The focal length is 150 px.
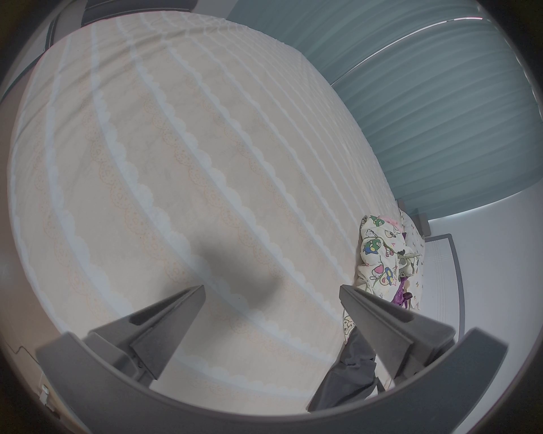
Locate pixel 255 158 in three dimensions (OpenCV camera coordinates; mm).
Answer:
(-22, -82, 198)

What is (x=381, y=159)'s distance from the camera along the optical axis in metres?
1.15

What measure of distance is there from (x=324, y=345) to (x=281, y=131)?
0.40 m

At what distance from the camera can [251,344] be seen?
13.2cm

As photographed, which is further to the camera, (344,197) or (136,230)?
(344,197)

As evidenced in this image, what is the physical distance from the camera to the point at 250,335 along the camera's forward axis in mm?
135

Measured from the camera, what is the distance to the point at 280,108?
0.27 meters

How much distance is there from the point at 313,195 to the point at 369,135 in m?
1.38

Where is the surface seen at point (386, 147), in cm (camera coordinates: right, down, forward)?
(107.5, -64.7, 105.9)

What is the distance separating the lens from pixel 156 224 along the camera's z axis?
111 mm

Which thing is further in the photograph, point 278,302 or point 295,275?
point 295,275

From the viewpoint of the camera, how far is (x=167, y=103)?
13.4 cm

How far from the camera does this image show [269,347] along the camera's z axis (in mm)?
143

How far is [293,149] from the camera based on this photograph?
0.848ft

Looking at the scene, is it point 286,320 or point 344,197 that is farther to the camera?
point 344,197

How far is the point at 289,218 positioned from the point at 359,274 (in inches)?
8.72

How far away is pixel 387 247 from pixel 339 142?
35.6cm

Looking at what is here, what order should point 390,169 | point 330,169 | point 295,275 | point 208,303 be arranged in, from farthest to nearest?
point 390,169
point 330,169
point 295,275
point 208,303

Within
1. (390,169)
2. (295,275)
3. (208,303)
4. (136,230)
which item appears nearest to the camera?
(136,230)

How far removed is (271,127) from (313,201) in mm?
152

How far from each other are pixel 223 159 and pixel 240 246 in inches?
4.14

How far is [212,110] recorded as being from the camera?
173 mm

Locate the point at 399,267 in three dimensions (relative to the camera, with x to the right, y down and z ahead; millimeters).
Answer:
(345, 136, 302)
